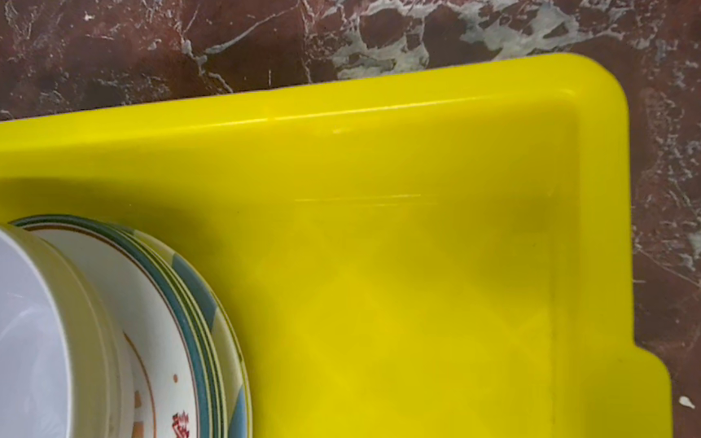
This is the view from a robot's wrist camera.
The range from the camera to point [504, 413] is 23.1 centimetres.
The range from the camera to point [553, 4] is 27.1 centimetres.
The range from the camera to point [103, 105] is 34.3 centimetres.
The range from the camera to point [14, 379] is 25.8 centimetres.
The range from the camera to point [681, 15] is 25.3 centimetres.
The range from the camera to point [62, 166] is 23.4 centimetres.
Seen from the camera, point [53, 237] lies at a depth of 26.7 centimetres.
